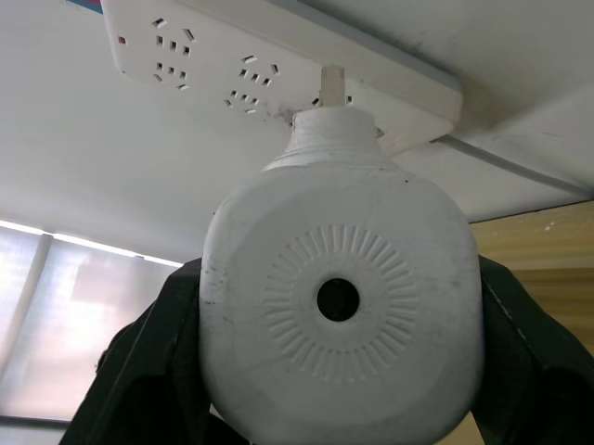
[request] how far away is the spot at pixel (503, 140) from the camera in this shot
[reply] Around 0.253 m.
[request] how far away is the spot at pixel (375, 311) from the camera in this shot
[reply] Around 0.069 m.
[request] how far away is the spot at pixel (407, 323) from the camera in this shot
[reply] Around 0.069 m.
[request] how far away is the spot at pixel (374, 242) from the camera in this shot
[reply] Around 0.070 m.
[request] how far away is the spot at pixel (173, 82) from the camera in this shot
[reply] Around 0.216 m.
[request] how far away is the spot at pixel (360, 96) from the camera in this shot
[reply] Around 0.192 m.
